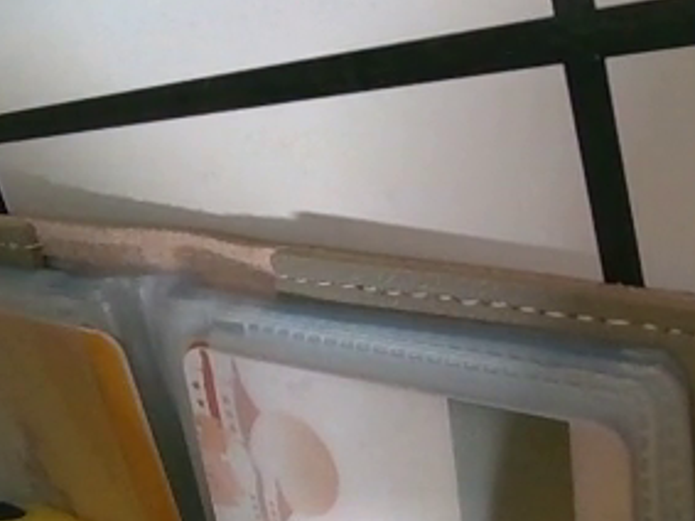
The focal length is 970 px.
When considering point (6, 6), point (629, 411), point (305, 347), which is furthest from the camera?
point (6, 6)

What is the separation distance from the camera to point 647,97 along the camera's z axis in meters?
0.075

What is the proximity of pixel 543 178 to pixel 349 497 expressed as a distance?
1.73 inches

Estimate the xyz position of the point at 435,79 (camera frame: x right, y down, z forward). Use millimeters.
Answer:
(8, -17, 89)

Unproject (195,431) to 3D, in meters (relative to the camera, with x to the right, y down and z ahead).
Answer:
(-0.018, 0.020, 0.120)

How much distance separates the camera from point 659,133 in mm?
76

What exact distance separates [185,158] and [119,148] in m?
0.012

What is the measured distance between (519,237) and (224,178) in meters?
0.039

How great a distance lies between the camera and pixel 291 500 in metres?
0.114

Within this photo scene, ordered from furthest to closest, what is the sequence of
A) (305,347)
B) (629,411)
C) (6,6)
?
(6,6) > (305,347) > (629,411)

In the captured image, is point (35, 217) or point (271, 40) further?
point (35, 217)

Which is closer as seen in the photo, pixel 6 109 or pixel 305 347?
pixel 305 347

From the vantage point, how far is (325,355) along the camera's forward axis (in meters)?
0.102

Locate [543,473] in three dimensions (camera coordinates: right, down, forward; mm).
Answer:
(18, 20, 89)

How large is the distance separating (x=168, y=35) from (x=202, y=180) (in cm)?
1.7

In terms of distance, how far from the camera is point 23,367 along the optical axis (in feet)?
0.453

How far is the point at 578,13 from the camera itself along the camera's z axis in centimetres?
7.7

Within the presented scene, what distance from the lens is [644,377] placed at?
80 mm

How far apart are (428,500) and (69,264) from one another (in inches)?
2.37

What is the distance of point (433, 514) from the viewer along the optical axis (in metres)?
0.101

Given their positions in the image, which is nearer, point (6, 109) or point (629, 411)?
point (629, 411)

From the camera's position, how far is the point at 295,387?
0.349 ft
